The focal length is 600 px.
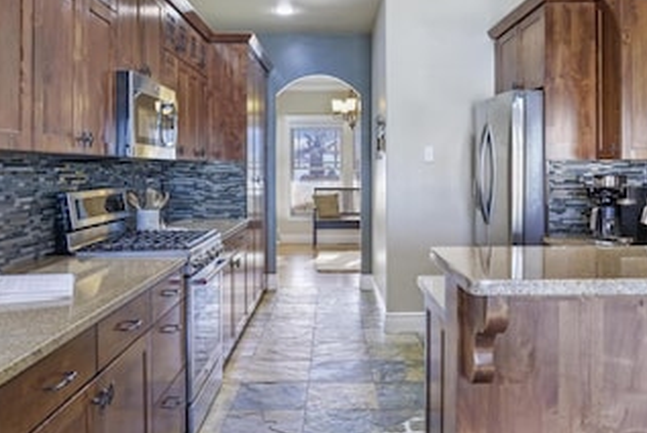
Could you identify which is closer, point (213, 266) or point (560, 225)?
point (213, 266)

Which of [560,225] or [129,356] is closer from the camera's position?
[129,356]

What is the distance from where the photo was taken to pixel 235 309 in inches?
169

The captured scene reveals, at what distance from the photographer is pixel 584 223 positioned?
3.98m

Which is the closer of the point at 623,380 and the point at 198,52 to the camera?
the point at 623,380

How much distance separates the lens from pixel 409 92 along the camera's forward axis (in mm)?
4821

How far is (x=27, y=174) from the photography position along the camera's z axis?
8.92ft

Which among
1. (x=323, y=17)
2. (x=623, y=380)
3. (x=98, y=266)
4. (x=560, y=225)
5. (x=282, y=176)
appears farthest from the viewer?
(x=282, y=176)

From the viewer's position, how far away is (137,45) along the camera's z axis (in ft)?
10.3

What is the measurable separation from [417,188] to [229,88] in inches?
71.4

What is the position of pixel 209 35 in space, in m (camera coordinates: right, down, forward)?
(-0.92, -1.48, 4.89)

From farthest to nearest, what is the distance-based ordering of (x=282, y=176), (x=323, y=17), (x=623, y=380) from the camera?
(x=282, y=176)
(x=323, y=17)
(x=623, y=380)

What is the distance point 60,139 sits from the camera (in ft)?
7.42

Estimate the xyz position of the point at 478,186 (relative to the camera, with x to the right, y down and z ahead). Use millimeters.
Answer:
(1144, -222, 4348)

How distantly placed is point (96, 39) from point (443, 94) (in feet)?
9.73

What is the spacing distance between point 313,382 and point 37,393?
2476 millimetres

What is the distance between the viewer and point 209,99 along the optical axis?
488cm

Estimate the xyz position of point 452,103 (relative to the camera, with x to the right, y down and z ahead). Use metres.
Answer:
(1.06, -0.93, 4.82)

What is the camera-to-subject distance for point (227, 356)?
405cm

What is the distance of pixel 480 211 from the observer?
4.32m

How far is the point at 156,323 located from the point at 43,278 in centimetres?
57

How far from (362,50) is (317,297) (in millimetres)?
2720

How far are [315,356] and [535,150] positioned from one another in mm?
2058
